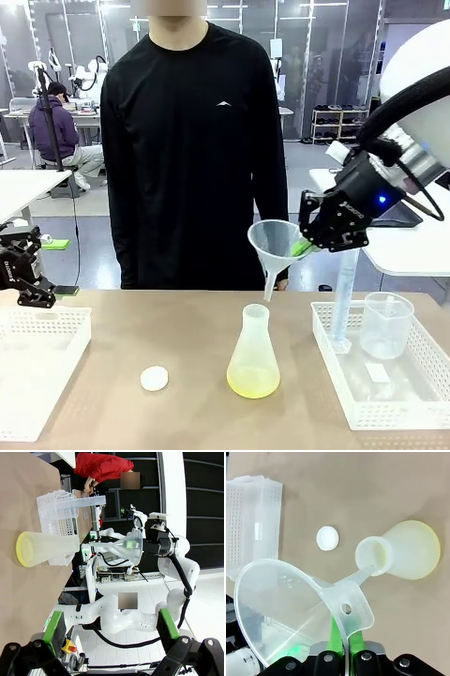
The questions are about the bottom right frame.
Prompt: closer one? the flask at (402,553) / the funnel at (290,609)
Return JSON.
Response: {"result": "funnel"}

Prompt: For this image, determine the depth of the spot at (227,483). Give it in cm. Return JSON.
Response: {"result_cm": 62.6}

Prompt: Need the closer of the spot at (292,544) and the spot at (277,593) to the camera. Return JSON.
Response: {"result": "spot at (277,593)"}

